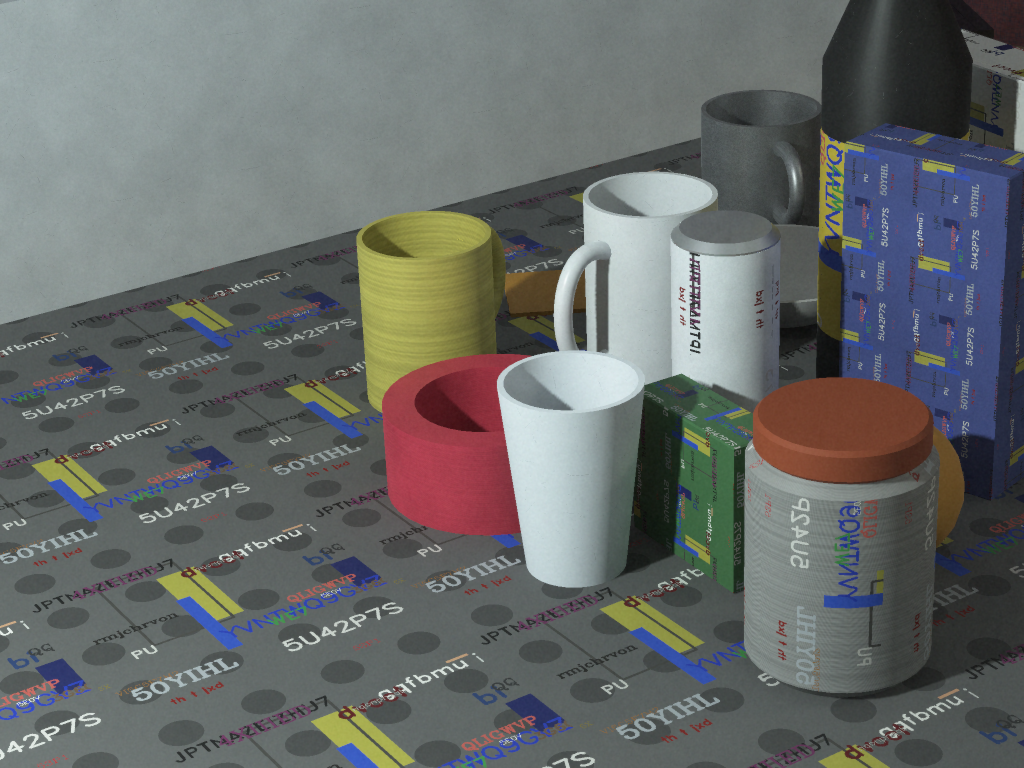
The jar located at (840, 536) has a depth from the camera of 0.902 metres.
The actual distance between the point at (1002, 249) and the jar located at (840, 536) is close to 0.208 metres.
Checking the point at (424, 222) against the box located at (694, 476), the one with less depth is the box located at (694, 476).
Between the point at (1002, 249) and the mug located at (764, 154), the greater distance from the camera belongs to the mug located at (764, 154).
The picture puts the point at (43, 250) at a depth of 1.460 metres.
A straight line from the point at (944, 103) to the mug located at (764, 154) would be 0.286 metres long.
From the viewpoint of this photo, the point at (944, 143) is 1.069 metres away.
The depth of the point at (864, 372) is 1.119 metres.
